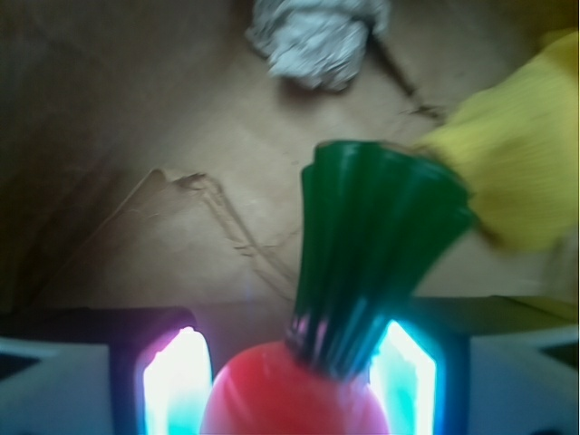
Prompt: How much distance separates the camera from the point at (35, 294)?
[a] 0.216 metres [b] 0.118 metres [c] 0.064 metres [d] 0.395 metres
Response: b

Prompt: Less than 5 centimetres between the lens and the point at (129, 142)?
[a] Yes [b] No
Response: b

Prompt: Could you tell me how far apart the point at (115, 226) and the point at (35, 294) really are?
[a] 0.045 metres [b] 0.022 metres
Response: a

